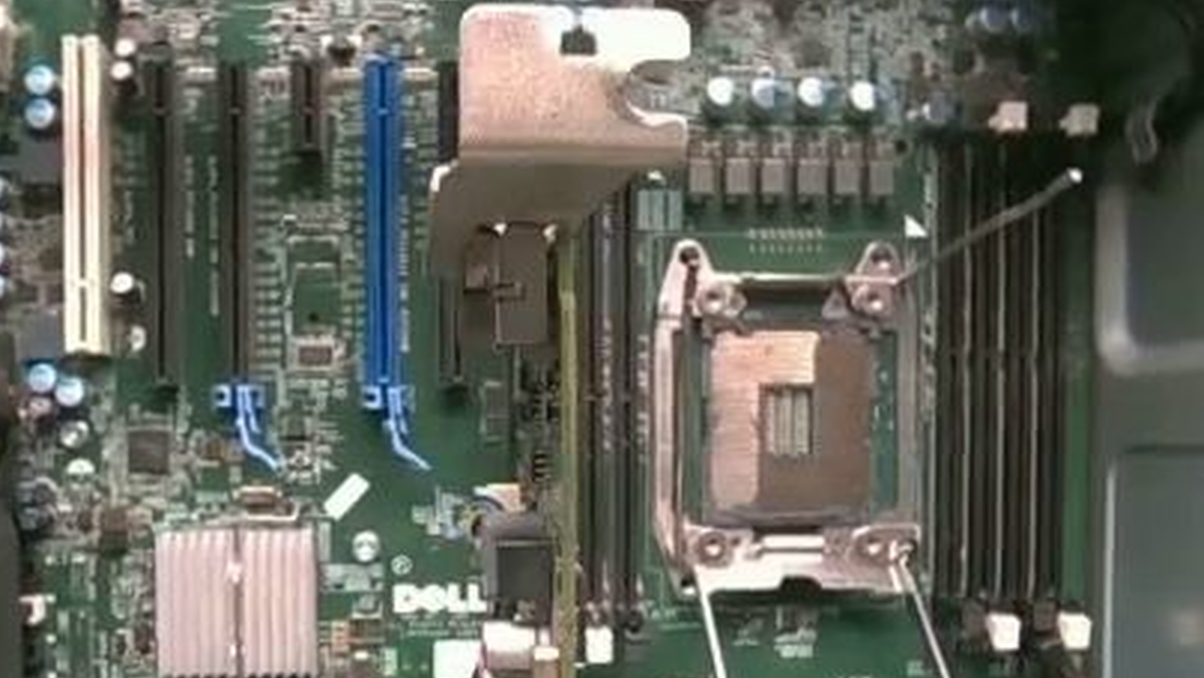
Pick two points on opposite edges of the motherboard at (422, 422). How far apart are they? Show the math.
True size: about 30.5 cm
Edges: (25, 435), (1085, 402)
Size in pixels = sqrt((1085 - 25)^2 + (435 - 402)^2) = 1061 px
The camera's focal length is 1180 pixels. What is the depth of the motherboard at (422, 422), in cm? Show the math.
Depth = focal length * true size / size in pixels = 1180 * 30.5 / 1061 = 33.9 cm
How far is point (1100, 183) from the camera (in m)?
0.34
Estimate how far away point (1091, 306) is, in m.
0.34
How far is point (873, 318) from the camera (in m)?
0.34
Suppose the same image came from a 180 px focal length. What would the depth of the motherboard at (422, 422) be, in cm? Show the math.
Depth = focal length * true size / size in pixels = 180 * 30.5 / 1061 = 5.2 cm
